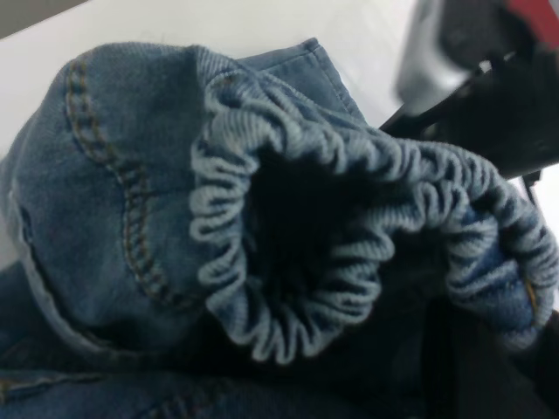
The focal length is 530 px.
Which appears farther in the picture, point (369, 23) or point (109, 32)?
point (369, 23)

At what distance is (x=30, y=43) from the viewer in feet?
1.02

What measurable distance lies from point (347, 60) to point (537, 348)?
1.289ft

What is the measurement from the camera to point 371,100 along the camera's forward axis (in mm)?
466

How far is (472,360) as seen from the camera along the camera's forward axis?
0.10 m

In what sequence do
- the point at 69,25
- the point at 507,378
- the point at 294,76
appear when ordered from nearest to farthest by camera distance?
the point at 507,378 → the point at 69,25 → the point at 294,76

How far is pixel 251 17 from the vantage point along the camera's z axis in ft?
1.35

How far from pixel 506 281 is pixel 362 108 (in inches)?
14.33

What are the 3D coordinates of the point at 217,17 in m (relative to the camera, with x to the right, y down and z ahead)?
(-0.050, -0.145, 0.394)

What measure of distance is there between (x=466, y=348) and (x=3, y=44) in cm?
30.4

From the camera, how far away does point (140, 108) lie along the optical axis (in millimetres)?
127

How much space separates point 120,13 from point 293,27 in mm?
145

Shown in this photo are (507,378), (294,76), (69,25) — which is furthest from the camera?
(294,76)

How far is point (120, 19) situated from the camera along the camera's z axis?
34.7 cm

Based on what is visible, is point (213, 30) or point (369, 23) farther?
point (369, 23)

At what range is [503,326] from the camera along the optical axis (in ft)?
0.35

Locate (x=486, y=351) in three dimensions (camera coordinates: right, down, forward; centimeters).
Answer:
(3.8, 2.5, 10.1)

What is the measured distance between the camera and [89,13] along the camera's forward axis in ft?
1.11

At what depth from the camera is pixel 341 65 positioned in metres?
0.46

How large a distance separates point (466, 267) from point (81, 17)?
308 millimetres

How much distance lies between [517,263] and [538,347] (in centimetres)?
1.8

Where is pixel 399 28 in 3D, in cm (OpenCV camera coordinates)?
(11.0, -18.0, 51.5)

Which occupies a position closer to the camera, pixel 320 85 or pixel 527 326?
pixel 527 326
